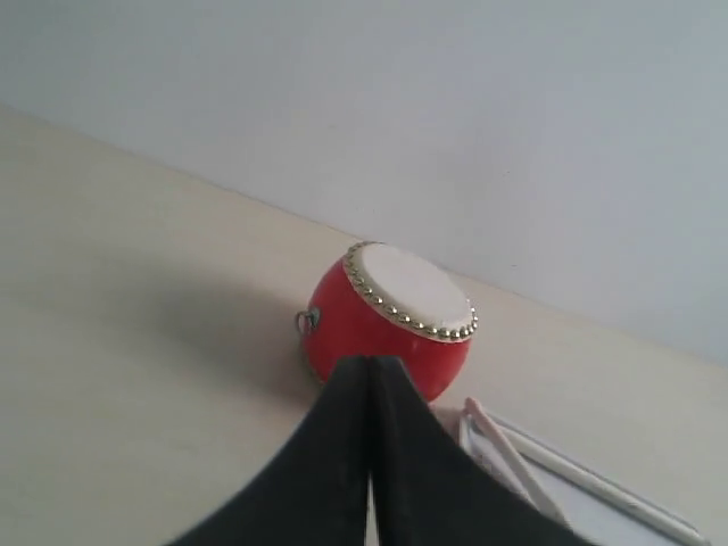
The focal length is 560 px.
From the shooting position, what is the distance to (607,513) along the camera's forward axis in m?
0.490

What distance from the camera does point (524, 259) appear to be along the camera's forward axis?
802 mm

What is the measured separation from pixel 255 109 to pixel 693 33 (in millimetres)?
514

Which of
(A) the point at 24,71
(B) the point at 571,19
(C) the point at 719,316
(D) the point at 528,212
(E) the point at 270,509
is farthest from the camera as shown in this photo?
(C) the point at 719,316

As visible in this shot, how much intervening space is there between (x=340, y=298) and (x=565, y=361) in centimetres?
40.8

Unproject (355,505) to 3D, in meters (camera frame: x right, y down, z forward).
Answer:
(-0.001, 0.031, 0.067)

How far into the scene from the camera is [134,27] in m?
0.573

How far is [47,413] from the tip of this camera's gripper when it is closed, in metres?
0.292

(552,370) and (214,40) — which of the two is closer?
(214,40)

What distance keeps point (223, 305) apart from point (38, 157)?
9.63 inches

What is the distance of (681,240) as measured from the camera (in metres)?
0.820

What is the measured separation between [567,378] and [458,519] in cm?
66.9

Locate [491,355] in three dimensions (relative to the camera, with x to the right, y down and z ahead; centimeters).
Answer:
(14.8, 12.3, 63.8)

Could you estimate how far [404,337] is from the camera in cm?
41.1

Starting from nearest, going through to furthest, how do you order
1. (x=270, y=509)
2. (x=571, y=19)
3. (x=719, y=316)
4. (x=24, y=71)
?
(x=270, y=509), (x=24, y=71), (x=571, y=19), (x=719, y=316)

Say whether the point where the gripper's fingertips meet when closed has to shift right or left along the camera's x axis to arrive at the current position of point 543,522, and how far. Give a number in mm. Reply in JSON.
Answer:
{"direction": "right", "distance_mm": 18}

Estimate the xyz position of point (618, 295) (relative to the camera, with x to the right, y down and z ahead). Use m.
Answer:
(0.391, 0.073, 0.861)

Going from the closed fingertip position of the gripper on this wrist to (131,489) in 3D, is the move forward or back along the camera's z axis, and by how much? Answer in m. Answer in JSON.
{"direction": "forward", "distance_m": 0.199}

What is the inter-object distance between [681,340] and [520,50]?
0.593 m

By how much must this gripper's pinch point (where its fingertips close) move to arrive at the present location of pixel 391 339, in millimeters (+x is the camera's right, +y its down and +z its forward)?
(21, 36, 293)

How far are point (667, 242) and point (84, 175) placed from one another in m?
0.766

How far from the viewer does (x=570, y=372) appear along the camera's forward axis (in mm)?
692

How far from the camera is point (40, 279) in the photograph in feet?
1.377

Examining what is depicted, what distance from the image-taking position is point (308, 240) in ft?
2.198

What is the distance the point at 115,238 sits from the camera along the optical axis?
1.645ft

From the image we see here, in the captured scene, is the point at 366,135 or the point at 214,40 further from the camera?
the point at 366,135

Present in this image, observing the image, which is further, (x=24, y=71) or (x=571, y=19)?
(x=571, y=19)
